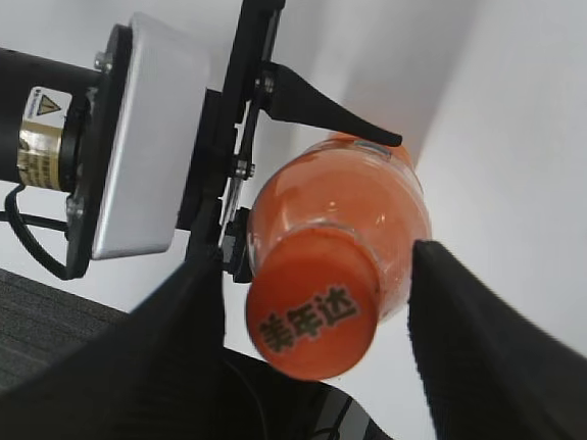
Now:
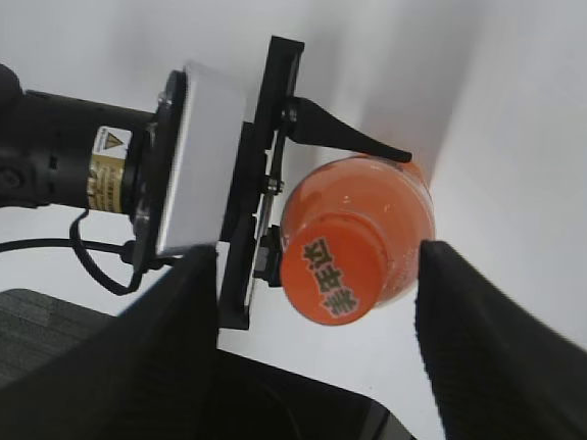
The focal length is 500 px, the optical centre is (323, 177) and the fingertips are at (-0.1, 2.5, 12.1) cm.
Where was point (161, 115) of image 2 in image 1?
[103, 82]
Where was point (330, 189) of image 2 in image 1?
[312, 186]
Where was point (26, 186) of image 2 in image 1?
out of view
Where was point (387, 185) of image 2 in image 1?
[379, 186]
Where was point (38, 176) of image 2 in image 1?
out of view
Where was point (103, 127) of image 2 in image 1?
[37, 87]
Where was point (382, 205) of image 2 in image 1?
[374, 217]
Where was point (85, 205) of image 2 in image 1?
[17, 180]
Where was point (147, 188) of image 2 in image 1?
[83, 173]
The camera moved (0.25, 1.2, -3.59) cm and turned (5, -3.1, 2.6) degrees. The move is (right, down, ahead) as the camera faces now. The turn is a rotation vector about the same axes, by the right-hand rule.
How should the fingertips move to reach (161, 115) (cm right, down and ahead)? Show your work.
In image 1: (103, 82)
Lens distortion: small
With the camera's turn undone = (103, 82) rotated by (-5, 3.1, -2.6) degrees = (134, 137)
Parallax in x = 134 - 161 = -27 px
Pixels from centre = 134 - 323 = -189 px
Depth = (focal length · move right - pixels from centre · move ahead) / parallax = (500 · 0.25 - (-189) · (-3.59)) / (-27) = (125 - 678.51) / (-27) = -553.51 / (-27) = 20.5 cm
Right of the camera = (x - centre x) · depth / focal length = (161 - 323) · 20.5 / 500 = -6.6 cm
Down from the camera = (y - centre y) · depth / focal length = (115 - 177) · 20.5 / 500 = -2.5 cm
From the fingertips = (right, down, depth) - fingertips = (-6.6, -2.5, 20.5) - (-0.1, 2.5, 12.1) = (-6.5, -5.0, 8.4) cm
If I closed now, would that point be between the fingertips? no
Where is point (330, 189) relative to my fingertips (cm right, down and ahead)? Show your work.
In image 1: (312, 186)
Lens distortion: small
With the camera's turn undone = (312, 186) rotated by (-5, 3.1, -2.6) degrees = (340, 230)
Parallax in y = 230 - 189 = 41 px
Pixels from centre = 230 - 177 = 53 px
Depth = (focal length · move down - pixels from centre · move ahead) / parallax = (500 · 1.2 - 53 · (-3.59)) / 41 = (600 - (-190.27)) / 41 = 790.27 / 41 = 19.3 cm
Right of the camera = (x - centre x) · depth / focal length = (330 - 323) · 19.3 / 500 = 0.3 cm
Down from the camera = (y - centre y) · depth / focal length = (189 - 177) · 19.3 / 500 = 0.5 cm
From the fingertips = (right, down, depth) - fingertips = (0.3, 0.5, 19.3) - (-0.1, 2.5, 12.1) = (0.4, -2.0, 7.2) cm
If I closed now, would that point be between the fingertips? no
